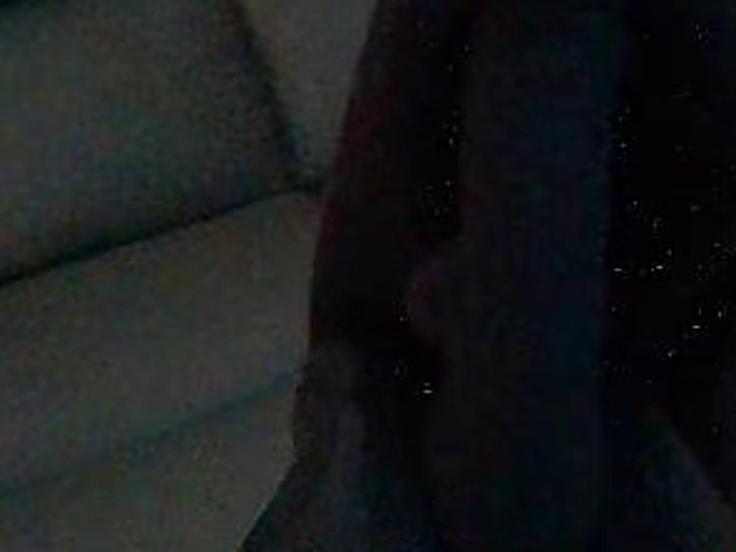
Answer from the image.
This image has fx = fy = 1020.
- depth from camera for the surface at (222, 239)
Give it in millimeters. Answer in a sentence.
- The z-distance from the camera to the surface at (222, 239) is 870 millimeters.
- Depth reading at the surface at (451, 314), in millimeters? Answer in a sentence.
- The depth of the surface at (451, 314) is 68 millimeters.
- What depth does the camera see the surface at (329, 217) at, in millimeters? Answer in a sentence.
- Looking through the camera, the surface at (329, 217) is about 87 millimeters away.
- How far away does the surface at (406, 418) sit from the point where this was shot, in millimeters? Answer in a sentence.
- From the look of it, the surface at (406, 418) is 73 millimeters from the camera.
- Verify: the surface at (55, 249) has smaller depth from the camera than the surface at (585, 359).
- Nope.
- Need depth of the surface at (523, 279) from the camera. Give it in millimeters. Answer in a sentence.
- The surface at (523, 279) is at a depth of 63 millimeters.
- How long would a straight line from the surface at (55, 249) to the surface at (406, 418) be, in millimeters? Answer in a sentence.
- From the surface at (55, 249) to the surface at (406, 418) it is 865 millimeters.
